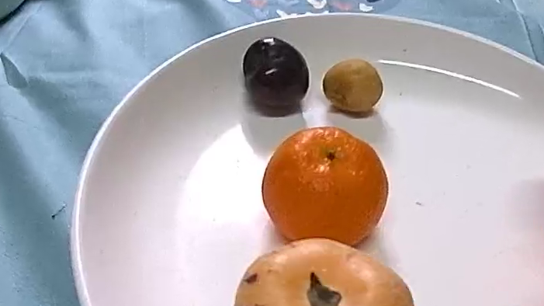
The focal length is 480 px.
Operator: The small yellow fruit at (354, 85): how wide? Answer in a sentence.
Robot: It measures about 2.8 cm.
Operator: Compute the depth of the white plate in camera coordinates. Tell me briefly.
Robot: 23.6 cm from the camera.
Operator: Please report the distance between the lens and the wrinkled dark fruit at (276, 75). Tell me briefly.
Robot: Close to 21.2 cm.
